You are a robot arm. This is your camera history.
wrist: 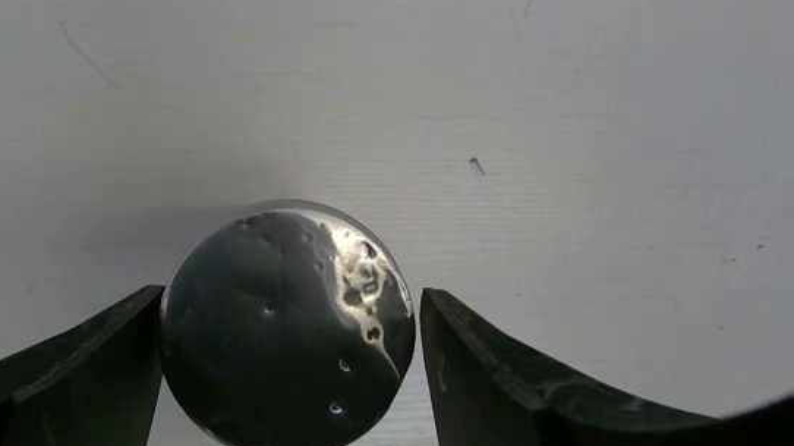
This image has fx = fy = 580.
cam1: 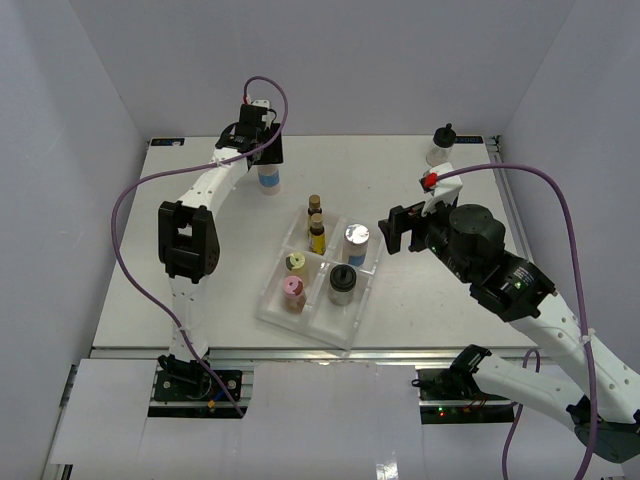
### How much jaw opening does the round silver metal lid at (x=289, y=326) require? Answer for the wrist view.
The breadth of the round silver metal lid at (x=289, y=326) is about 5.7 cm.

